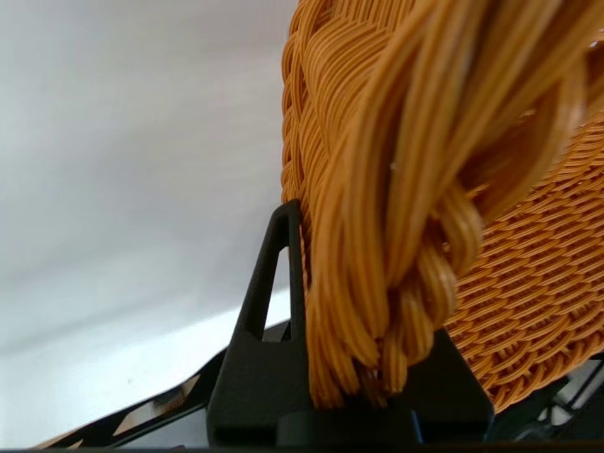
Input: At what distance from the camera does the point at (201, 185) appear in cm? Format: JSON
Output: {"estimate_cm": 21.3}
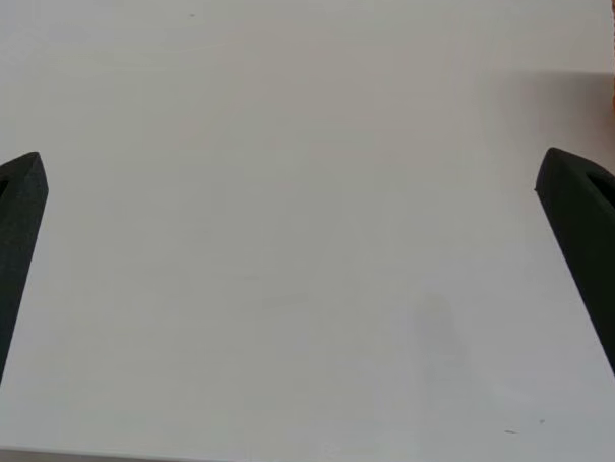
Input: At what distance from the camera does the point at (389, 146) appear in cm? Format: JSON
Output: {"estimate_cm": 42.1}
